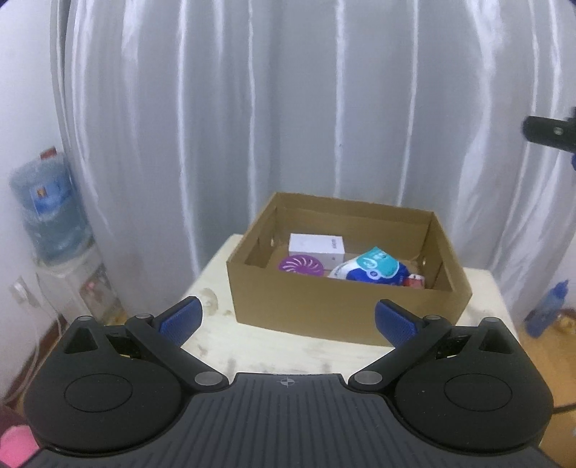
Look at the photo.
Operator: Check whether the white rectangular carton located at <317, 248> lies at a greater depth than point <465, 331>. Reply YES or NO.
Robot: YES
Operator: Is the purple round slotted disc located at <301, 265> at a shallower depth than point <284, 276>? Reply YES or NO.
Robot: NO
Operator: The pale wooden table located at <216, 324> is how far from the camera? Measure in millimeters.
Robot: Somewhere near 361 mm.
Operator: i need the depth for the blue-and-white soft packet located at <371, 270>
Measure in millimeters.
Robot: Depth: 352 mm.
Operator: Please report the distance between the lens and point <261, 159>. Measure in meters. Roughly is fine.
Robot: It's about 0.53 m away.
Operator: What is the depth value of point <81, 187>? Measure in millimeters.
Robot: Roughly 625 mm from the viewpoint.
